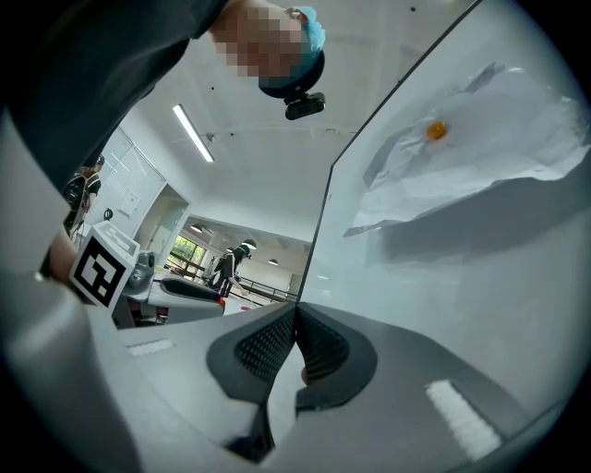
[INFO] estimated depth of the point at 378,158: 8.6in
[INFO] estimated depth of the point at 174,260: 157.9in
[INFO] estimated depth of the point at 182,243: 171.9in
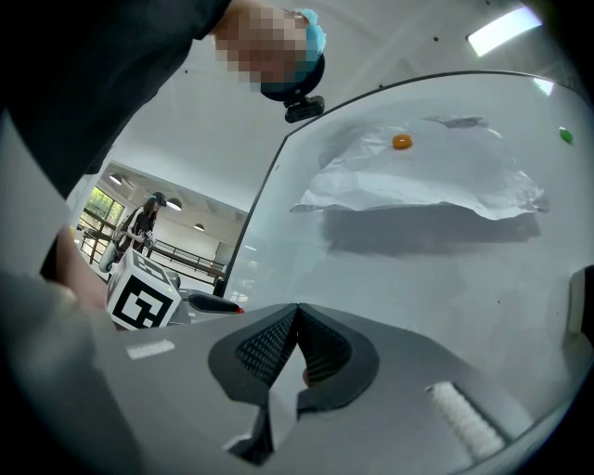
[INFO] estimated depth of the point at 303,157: 12.8in
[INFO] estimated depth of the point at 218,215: 153.8in
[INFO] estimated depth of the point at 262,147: 99.2in
